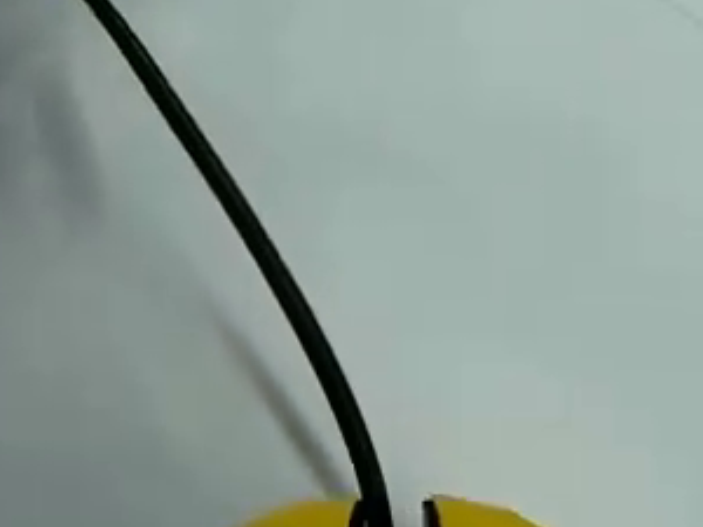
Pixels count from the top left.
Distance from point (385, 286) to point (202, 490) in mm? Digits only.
91

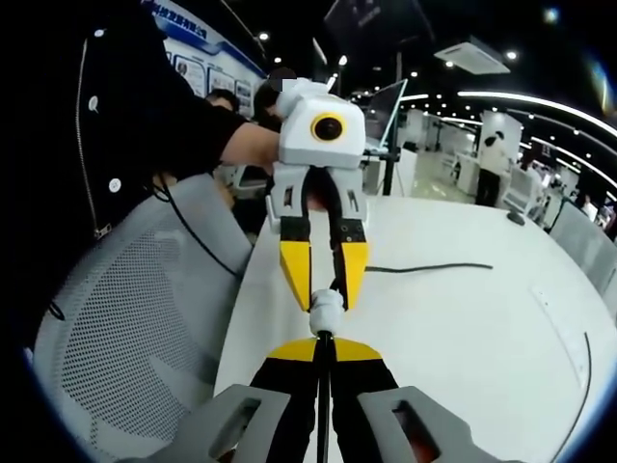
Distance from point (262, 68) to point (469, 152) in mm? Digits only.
5375

